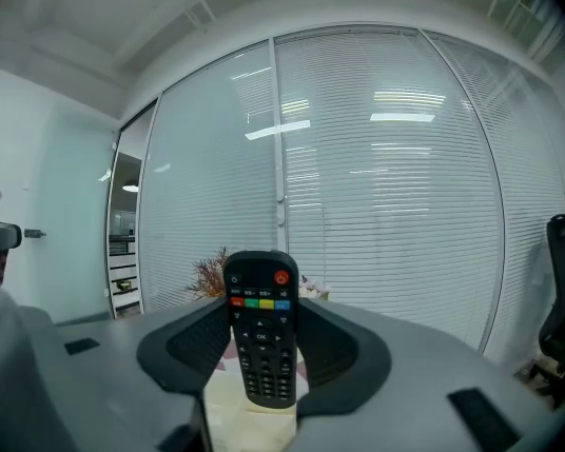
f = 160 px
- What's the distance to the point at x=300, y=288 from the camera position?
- Roughly 41.6 cm.
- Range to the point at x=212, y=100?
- It's roughly 77.8 cm from the lens.
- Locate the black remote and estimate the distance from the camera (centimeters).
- x=260, y=329, 9.5 cm
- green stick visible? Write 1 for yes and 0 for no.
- 0
